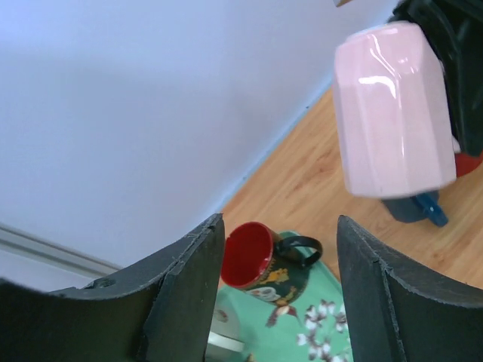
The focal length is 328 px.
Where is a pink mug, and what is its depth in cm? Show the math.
Position in the image: (395, 113)
Edges: (379, 26), (406, 196)
Size in the image = sqrt((406 - 379)^2 + (196 - 26)^2) = 172 px
Real size ≈ 11.4 cm
Depth = focal length * real size / size in the image = 328 * 11.4 / 172 = 21.7 cm
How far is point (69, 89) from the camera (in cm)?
53.2
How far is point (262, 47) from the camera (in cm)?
66.4
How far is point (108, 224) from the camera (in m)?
0.663
